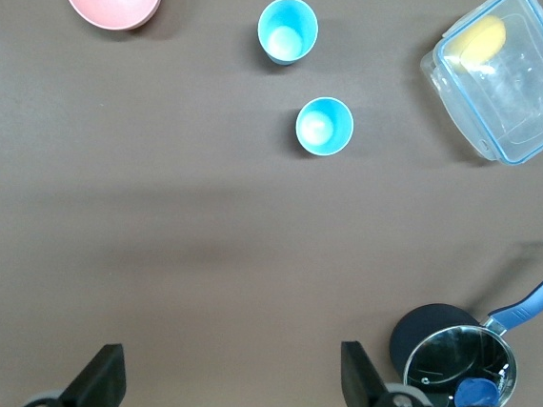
Give your best guess for how wide the paler greyish blue cup at (289, 21) is. (in cm)
8
